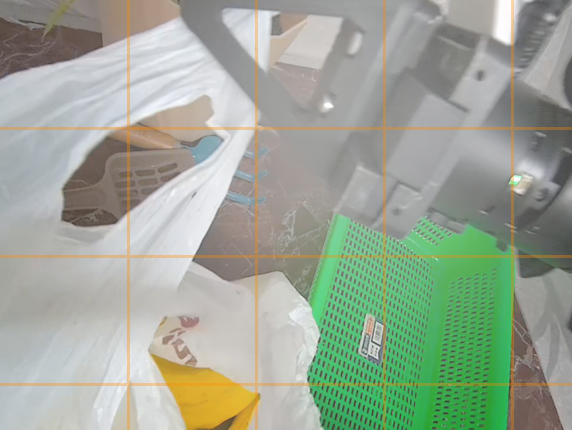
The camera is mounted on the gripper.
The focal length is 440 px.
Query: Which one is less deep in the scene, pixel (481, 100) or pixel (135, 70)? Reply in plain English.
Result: The closer one is pixel (481, 100).
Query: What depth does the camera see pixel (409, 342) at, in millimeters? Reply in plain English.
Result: 573 mm or so.
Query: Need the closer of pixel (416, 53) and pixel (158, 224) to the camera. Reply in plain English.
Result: Pixel (416, 53), I think.
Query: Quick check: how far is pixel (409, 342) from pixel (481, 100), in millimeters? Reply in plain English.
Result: They're about 487 mm apart.
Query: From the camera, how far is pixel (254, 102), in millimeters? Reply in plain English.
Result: Its depth is about 178 mm.
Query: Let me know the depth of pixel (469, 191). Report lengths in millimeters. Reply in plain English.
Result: Close to 177 mm.
